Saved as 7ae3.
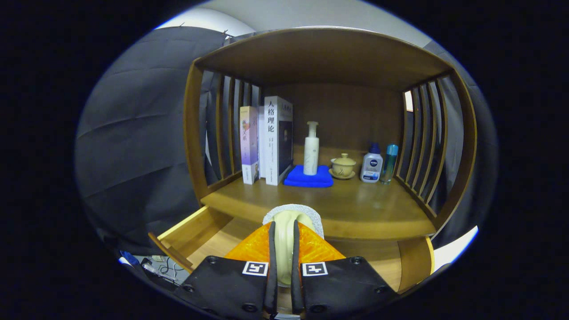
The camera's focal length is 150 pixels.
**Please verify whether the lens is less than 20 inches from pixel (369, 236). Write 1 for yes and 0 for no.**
1

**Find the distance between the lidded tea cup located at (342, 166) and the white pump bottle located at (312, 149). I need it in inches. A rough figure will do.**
4

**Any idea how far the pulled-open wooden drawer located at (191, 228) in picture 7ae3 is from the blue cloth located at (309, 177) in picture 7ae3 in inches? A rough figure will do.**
13

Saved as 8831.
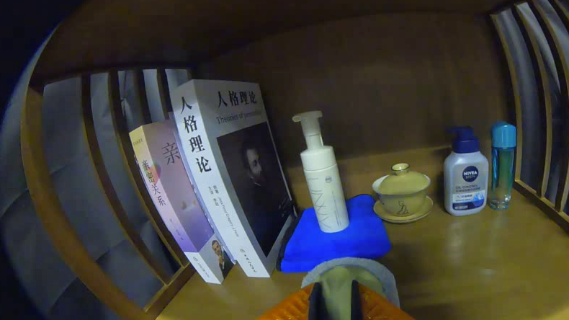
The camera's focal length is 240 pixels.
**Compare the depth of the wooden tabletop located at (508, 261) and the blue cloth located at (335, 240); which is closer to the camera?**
wooden tabletop

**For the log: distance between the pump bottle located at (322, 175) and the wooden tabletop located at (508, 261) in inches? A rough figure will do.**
10

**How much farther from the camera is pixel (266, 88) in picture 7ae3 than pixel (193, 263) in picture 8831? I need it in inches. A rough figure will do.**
10

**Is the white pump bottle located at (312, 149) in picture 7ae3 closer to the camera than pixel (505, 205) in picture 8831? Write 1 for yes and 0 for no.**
0

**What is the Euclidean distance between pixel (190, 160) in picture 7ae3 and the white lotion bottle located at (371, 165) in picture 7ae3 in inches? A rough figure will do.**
19

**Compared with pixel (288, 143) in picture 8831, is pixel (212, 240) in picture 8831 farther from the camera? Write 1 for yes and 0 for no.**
0

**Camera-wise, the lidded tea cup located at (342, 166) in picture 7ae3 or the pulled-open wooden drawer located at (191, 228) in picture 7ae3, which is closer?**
pulled-open wooden drawer

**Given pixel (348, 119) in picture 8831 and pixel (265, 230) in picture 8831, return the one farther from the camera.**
pixel (348, 119) in picture 8831

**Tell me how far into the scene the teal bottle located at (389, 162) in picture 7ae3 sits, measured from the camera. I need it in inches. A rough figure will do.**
14

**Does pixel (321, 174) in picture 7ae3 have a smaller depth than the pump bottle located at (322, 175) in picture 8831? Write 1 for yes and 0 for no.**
0

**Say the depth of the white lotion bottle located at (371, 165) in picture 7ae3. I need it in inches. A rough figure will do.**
15

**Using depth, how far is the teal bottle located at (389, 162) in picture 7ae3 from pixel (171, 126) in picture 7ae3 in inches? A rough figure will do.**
41

